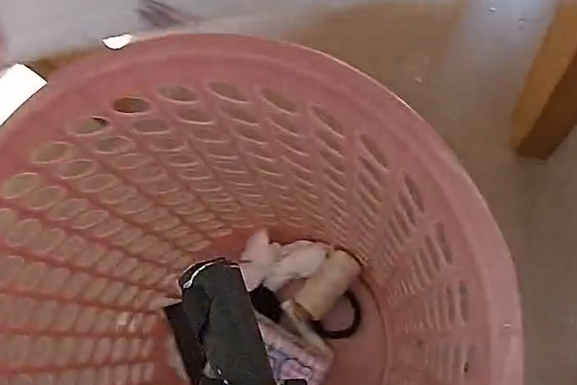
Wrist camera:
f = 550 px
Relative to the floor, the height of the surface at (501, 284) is 21.4 cm.
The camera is 37.9 cm above the floor.
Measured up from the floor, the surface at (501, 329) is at 21.4 cm.
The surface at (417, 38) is 0.0 cm above the floor.
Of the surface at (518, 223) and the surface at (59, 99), the surface at (59, 99) is higher.
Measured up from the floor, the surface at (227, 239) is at 1.8 cm.
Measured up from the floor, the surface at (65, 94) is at 20.9 cm.
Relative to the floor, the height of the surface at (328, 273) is 1.7 cm.
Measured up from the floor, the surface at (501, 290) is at 21.4 cm.
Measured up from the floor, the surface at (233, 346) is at 24.9 cm.
